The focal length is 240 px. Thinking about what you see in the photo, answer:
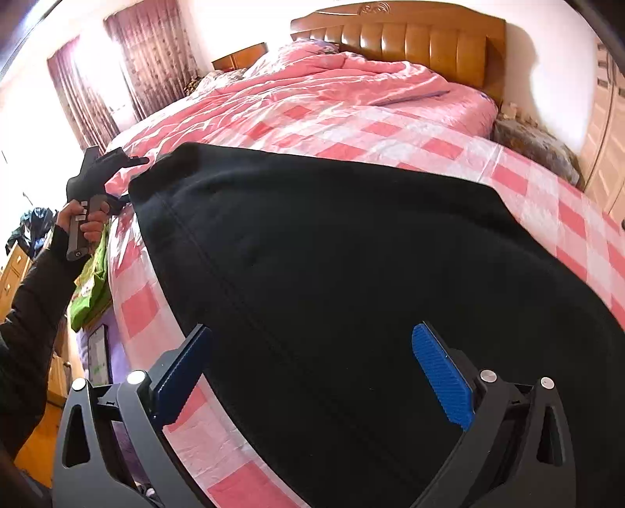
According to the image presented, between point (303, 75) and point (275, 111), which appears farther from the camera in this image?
point (303, 75)

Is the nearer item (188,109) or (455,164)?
(455,164)

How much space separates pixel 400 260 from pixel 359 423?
0.406 feet

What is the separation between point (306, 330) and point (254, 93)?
1157 mm

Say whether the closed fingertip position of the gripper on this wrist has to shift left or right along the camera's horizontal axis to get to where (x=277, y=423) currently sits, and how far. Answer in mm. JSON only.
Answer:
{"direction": "left", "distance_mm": 25}

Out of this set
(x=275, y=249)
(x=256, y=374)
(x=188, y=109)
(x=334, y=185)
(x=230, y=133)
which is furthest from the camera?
(x=188, y=109)

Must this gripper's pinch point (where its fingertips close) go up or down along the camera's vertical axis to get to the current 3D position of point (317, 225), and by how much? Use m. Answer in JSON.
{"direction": "up", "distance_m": 0.068}

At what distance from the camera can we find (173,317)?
0.203 m

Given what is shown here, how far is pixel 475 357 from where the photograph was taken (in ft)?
0.403

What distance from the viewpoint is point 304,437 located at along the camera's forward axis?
4.76 inches

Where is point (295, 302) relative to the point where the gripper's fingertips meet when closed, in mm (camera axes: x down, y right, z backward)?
(-3, -15, -52)

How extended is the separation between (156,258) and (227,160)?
0.673 feet

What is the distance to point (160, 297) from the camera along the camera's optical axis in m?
0.221

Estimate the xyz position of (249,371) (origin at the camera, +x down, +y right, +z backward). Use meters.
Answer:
(0.081, -0.046, -0.156)

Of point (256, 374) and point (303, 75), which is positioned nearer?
point (256, 374)

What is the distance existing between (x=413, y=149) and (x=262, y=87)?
98.0cm

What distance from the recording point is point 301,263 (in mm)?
203

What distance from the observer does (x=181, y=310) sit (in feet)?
0.665

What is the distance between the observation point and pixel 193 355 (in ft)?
0.275

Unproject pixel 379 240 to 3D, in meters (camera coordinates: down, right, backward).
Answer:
(-0.016, 0.056, -0.199)

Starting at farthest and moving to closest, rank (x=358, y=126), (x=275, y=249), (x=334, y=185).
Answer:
(x=358, y=126)
(x=334, y=185)
(x=275, y=249)

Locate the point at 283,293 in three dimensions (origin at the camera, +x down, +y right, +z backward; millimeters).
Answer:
(28, -24, -189)

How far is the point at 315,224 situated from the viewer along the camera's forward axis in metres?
0.228

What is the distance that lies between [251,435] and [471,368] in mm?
143

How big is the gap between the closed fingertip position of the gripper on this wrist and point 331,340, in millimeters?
36

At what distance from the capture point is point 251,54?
2.101 meters

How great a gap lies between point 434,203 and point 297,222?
0.441ft
